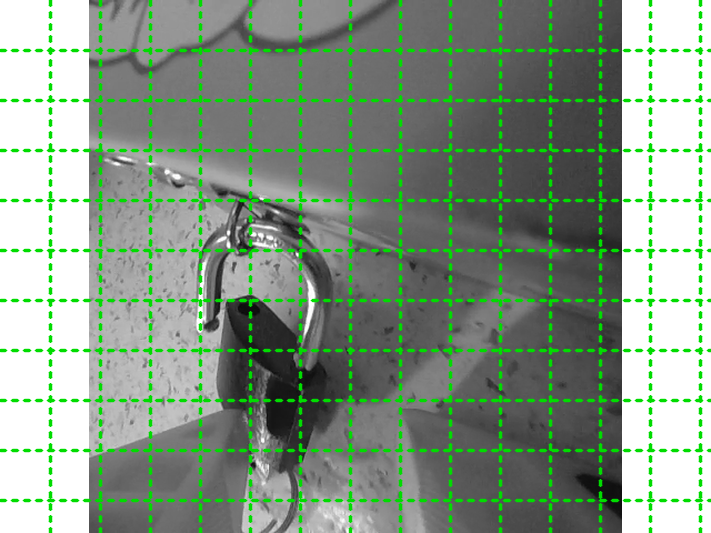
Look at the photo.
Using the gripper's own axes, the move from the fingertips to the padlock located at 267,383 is 0.4 inches left, 0.4 inches up and 0.1 inches forward.
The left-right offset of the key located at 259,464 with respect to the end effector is 0.6 inches left.
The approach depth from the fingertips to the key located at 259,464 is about 0.3 inches.
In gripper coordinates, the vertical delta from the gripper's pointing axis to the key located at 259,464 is 0.8 inches down.
